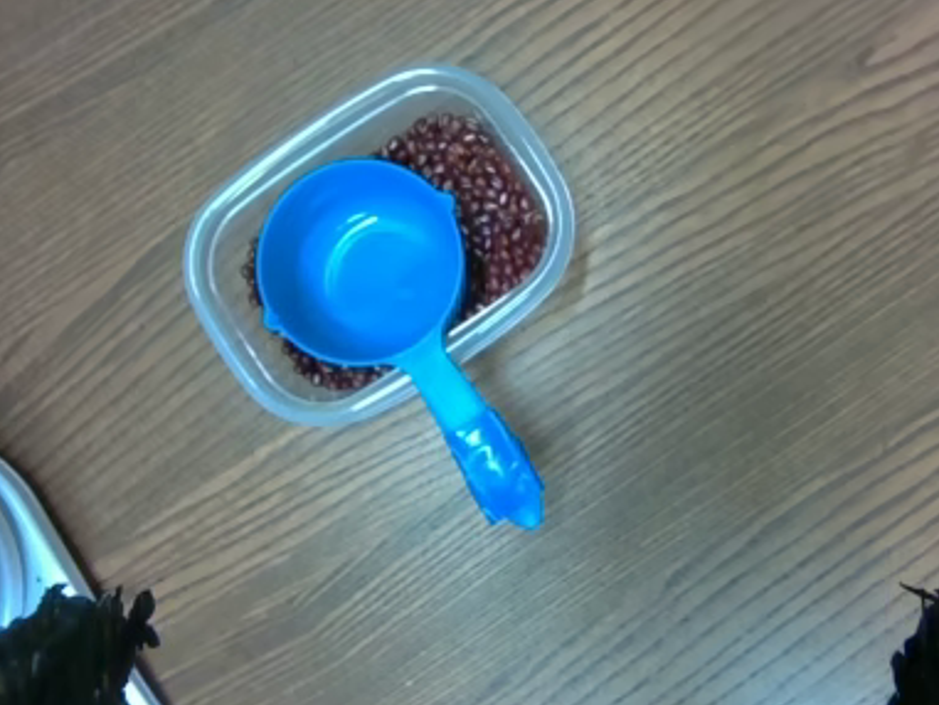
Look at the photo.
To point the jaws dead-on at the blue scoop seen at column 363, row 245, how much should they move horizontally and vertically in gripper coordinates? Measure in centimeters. 7.7 centimeters to the left / 4.1 centimeters down
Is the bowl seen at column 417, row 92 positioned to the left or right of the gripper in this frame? left
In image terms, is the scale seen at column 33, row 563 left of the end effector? yep
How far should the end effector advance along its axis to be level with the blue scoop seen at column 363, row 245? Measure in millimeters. 289 millimeters
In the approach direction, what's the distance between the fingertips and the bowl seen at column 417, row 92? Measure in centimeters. 28.8 centimeters
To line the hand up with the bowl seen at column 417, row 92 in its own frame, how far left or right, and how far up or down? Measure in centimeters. 4.8 centimeters to the left / 2.9 centimeters up
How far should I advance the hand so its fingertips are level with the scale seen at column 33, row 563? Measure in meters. 0.242 meters
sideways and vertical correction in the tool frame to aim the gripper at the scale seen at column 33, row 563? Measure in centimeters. 24.6 centimeters to the left / 19.1 centimeters down
